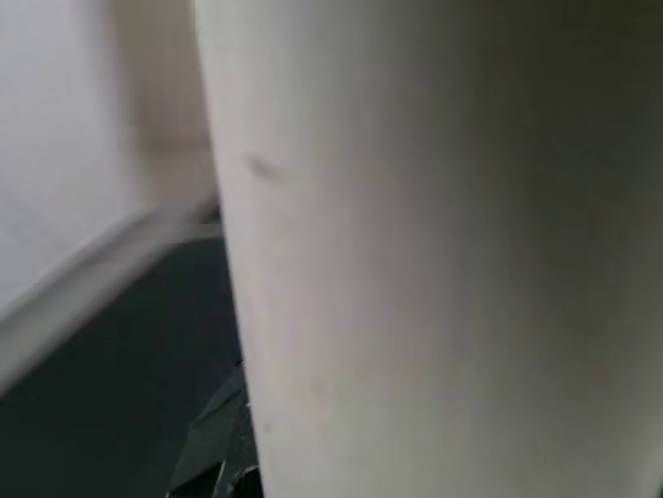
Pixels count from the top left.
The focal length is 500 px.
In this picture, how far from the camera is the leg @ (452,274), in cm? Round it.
5 cm
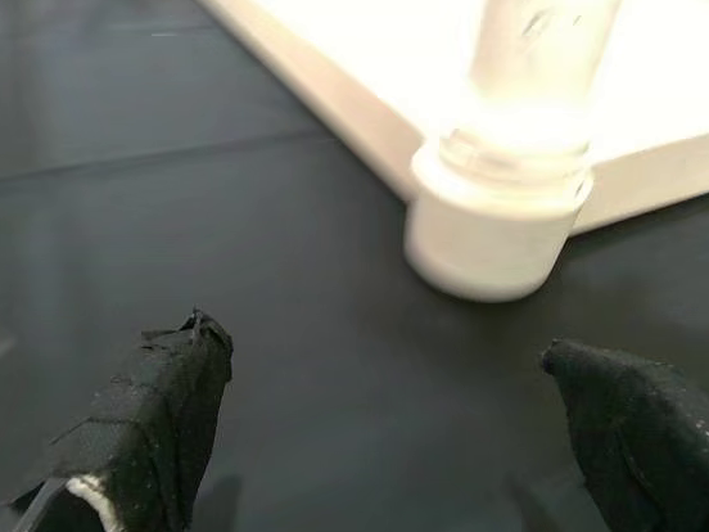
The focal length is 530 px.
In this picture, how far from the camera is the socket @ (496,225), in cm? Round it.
17 cm
